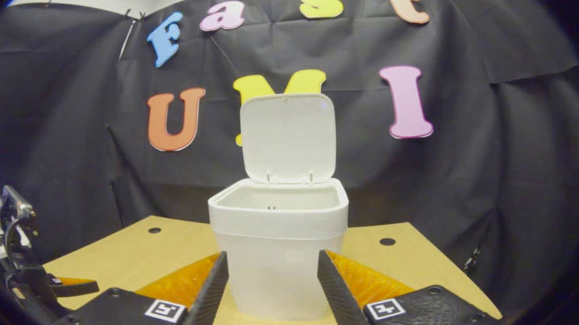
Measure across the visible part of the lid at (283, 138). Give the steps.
Actual size ≈ 19.6 cm
Endpoints: (242, 141), (335, 136)
Size in the image = √((335 − 242)² + (141 − 136)²) = 93 px
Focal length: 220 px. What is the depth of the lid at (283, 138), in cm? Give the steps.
Depth = focal length × actual size ÷ size in the image = 220 × 19.6 ÷ 93 = 46.4 cm
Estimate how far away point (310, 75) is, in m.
0.75
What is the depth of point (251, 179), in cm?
47.8
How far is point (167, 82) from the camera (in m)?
0.89
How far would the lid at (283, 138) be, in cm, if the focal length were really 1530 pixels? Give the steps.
Depth = focal length × actual size ÷ size in the image = 1530 × 19.6 ÷ 93 = 322.5 cm
